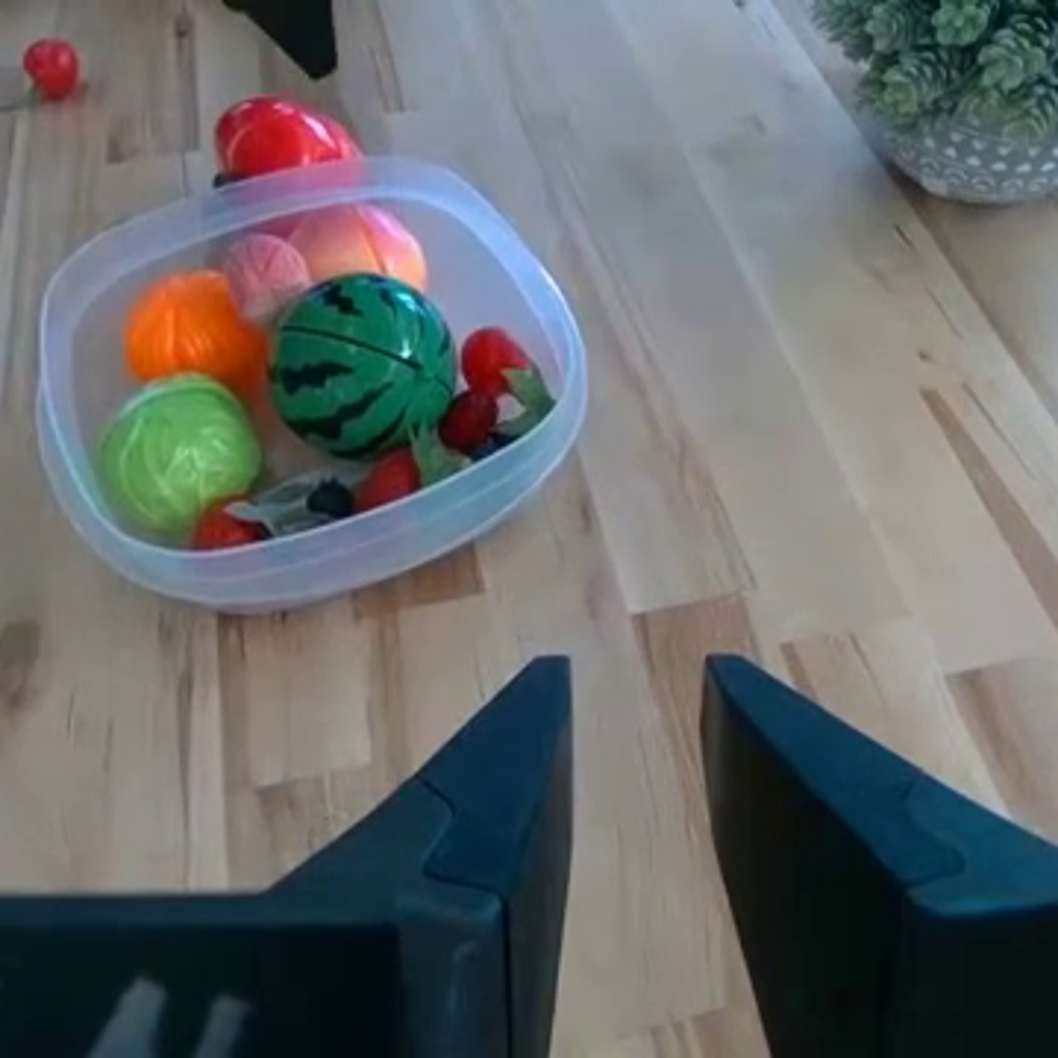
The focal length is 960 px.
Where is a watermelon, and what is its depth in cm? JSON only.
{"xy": [360, 380], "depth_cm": 29.0}
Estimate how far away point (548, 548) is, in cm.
32.9
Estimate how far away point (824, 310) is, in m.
0.396
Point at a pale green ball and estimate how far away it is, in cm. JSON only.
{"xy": [177, 454], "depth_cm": 29.3}
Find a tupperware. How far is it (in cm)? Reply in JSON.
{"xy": [492, 283], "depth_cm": 35.1}
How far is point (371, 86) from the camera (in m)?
0.488
